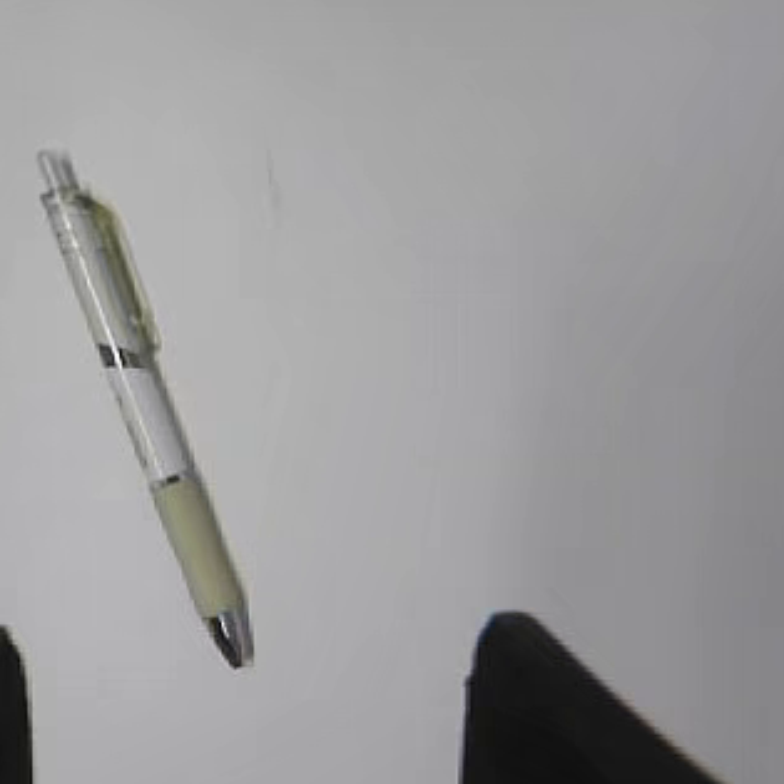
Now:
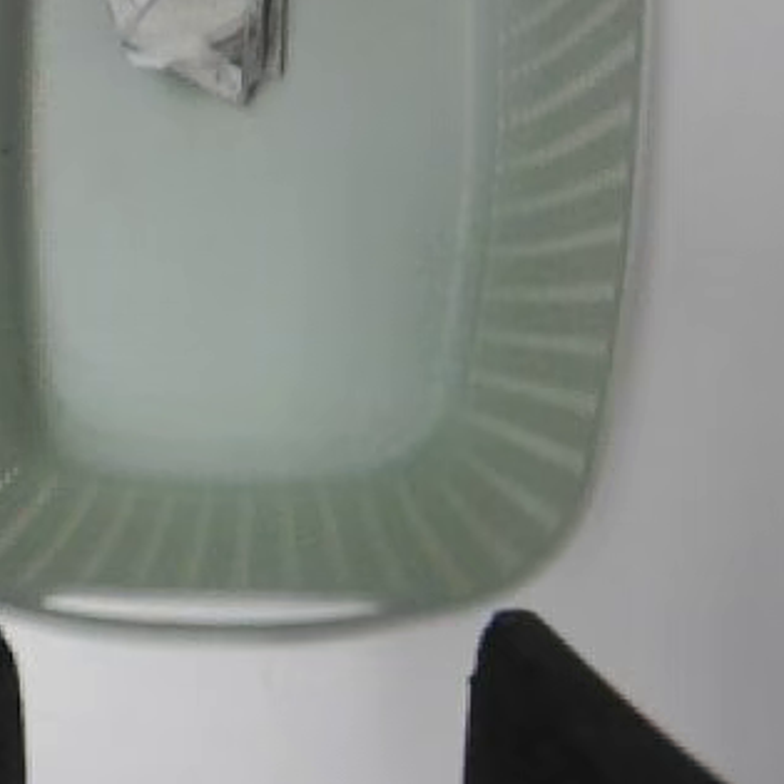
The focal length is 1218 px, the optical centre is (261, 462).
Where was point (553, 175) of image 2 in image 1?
out of view
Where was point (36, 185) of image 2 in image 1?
out of view
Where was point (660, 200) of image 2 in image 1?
out of view
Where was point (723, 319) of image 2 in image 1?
out of view
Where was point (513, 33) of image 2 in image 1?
out of view
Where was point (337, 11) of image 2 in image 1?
out of view
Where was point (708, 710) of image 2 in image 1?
out of view
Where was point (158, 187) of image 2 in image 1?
out of view
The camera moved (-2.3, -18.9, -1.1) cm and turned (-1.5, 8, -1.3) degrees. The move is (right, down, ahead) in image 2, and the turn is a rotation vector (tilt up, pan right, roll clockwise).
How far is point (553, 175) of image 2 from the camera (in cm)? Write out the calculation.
Match in image 1: out of view, so can't triangulate
Depth by eye ~ 28.9 cm
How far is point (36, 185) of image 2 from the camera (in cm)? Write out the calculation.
Match in image 1: out of view, so can't triangulate
Depth by eye ~ 30.2 cm
